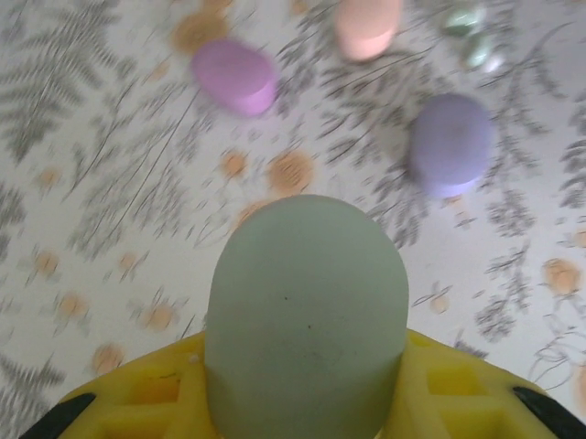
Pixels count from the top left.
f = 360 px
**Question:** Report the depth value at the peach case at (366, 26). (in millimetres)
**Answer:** 225 millimetres

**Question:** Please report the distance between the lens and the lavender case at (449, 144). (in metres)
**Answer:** 0.191 metres

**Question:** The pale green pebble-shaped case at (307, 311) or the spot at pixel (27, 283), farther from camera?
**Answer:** The spot at pixel (27, 283)

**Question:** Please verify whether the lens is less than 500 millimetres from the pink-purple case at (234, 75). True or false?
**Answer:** True

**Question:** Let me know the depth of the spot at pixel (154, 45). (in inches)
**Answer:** 10.9 inches

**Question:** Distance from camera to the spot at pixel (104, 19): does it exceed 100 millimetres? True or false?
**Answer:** True

